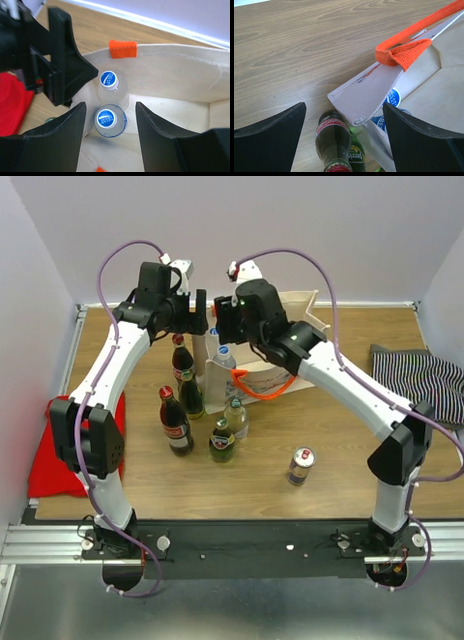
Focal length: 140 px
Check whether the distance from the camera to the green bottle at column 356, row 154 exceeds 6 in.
yes
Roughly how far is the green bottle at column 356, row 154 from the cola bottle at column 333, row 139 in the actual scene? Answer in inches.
3.4 in
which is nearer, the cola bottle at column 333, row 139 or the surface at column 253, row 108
the cola bottle at column 333, row 139
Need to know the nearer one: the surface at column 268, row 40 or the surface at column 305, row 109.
the surface at column 305, row 109
